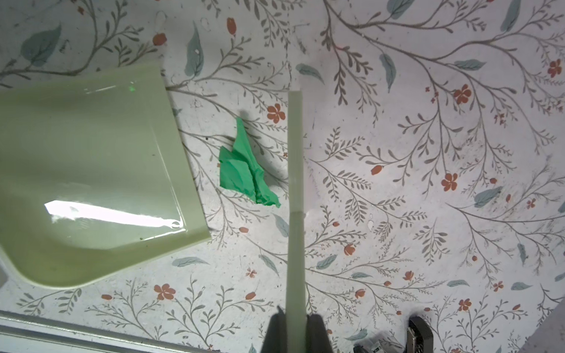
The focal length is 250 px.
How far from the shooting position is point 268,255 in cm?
23.7

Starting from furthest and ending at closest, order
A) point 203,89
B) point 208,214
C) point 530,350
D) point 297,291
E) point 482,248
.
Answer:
point 530,350 > point 482,248 > point 208,214 > point 203,89 > point 297,291

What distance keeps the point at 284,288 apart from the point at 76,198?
18.8 cm

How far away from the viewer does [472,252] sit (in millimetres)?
263

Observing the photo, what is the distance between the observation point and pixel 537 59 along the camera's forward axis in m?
0.208

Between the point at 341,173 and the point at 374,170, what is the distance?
3.2 cm

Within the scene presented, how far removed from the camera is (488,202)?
0.806 ft

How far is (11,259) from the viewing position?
0.163 meters

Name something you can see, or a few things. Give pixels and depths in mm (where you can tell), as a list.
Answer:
- scrap [247,172]: 202 mm
- dustpan [71,172]: 190 mm
- sweeping strip [294,157]

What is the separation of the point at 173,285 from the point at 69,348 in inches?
4.63

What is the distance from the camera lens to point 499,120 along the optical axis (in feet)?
0.723

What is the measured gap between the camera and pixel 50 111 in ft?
0.587

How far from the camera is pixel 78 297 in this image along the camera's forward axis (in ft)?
0.754

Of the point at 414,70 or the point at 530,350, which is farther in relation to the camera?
the point at 530,350

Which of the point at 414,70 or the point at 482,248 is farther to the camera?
the point at 482,248

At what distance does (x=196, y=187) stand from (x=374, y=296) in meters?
0.217

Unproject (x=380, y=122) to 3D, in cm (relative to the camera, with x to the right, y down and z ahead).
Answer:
(8.4, -4.3, 21.1)

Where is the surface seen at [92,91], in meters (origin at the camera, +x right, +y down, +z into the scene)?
(-0.130, -0.054, 0.183)
